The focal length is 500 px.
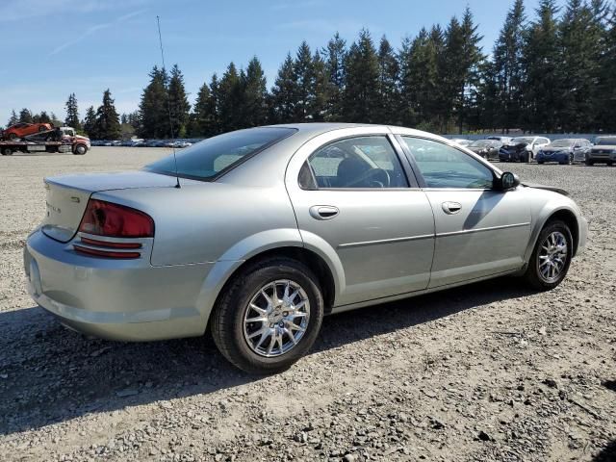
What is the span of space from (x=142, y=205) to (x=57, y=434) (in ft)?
4.13

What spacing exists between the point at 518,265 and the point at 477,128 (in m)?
72.4

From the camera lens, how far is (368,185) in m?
3.70

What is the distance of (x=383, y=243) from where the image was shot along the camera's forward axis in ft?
11.8

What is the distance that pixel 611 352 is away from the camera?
3.59 meters

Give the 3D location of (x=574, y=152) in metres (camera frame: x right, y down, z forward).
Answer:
(15.06, -4.44, 28.42)

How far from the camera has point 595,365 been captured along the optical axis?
11.1 ft

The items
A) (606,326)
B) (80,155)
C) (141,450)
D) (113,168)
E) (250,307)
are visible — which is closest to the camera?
(141,450)

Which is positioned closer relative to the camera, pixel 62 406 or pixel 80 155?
pixel 62 406

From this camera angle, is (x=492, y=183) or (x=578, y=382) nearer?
(x=578, y=382)

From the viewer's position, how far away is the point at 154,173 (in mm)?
3590

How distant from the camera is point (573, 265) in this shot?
5.95 meters

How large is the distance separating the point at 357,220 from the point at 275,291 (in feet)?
2.49

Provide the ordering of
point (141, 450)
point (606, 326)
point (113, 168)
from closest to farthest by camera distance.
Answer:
point (141, 450) → point (606, 326) → point (113, 168)

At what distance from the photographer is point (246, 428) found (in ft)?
8.71

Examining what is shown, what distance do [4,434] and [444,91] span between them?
74.3m

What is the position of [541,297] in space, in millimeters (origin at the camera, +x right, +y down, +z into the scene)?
(2223, 637, 4785)

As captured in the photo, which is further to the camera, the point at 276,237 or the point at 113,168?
the point at 113,168

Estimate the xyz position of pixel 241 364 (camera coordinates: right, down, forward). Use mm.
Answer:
(-412, 821, 3094)

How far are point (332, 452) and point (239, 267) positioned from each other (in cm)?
116

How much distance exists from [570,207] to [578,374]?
7.53ft

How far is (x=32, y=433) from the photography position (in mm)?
2572

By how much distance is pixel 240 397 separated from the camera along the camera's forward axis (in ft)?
9.76
